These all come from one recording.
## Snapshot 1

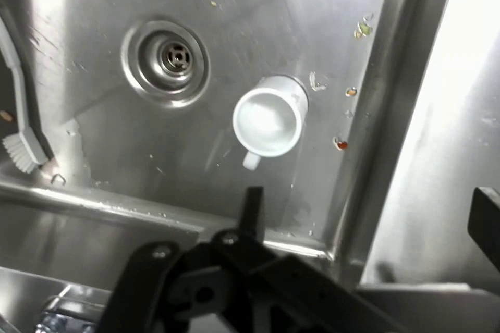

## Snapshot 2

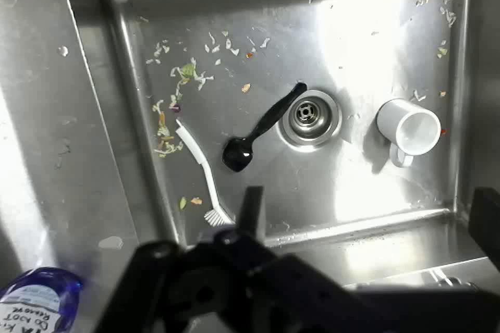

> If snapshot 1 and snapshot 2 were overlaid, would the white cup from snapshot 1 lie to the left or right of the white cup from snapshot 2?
Left
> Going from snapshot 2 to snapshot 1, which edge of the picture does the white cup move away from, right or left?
Right
